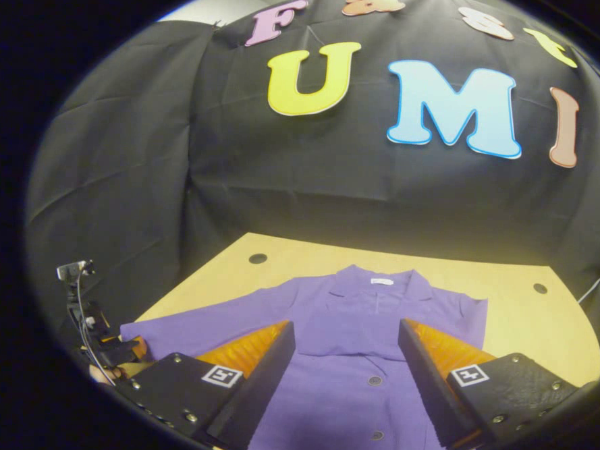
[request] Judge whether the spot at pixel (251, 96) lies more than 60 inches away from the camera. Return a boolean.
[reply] False
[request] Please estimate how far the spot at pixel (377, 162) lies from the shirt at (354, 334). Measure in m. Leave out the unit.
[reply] 0.453
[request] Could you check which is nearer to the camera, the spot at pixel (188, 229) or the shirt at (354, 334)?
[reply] shirt at (354, 334)
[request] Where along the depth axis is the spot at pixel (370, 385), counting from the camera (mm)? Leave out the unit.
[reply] 219
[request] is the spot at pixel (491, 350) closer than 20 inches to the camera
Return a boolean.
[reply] True
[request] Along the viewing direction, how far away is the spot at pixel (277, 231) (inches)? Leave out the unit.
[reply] 29.2
